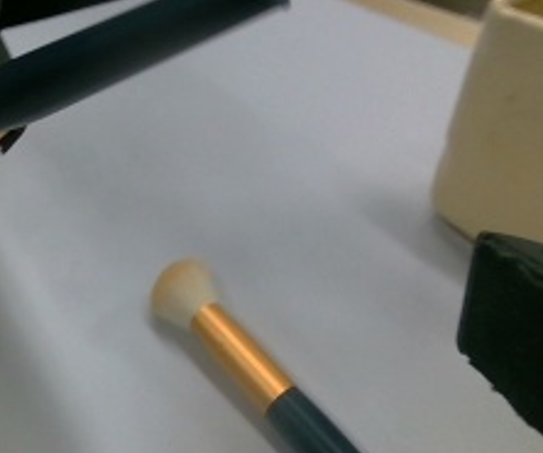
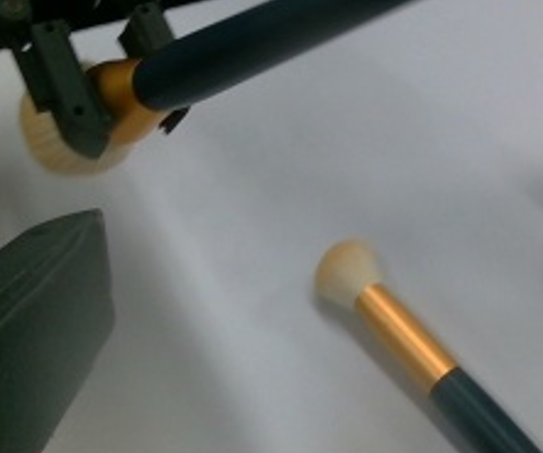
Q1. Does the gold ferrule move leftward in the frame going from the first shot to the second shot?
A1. No

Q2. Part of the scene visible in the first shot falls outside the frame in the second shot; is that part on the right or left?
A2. Right

